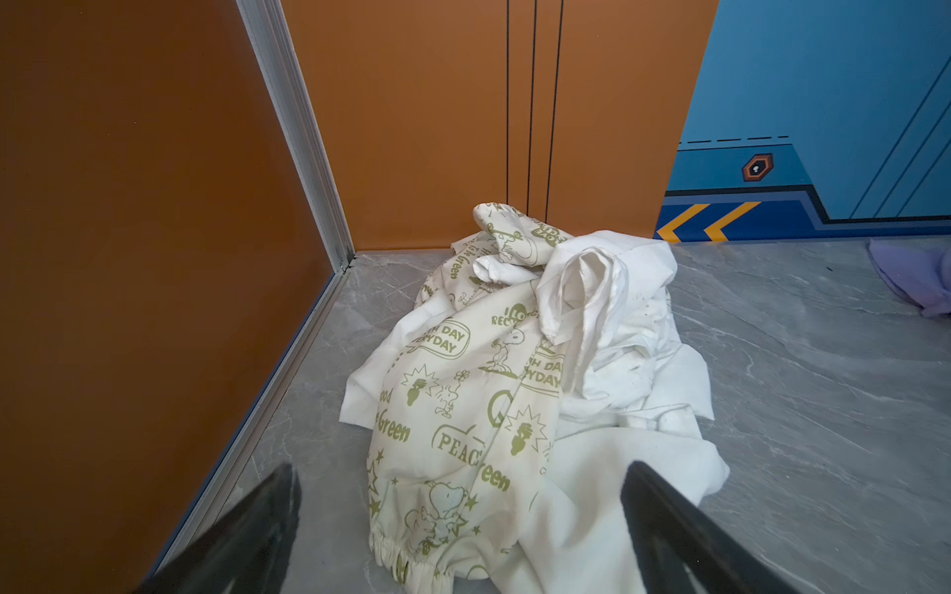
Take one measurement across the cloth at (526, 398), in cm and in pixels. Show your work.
True span ≈ 36.7 cm
Edges: (344, 400), (709, 397)
Span in pixels = sqrt((709 - 344)^2 + (400 - 397)^2) = 365 px
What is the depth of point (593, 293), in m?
0.25
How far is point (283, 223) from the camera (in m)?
0.53
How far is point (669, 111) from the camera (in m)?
0.51
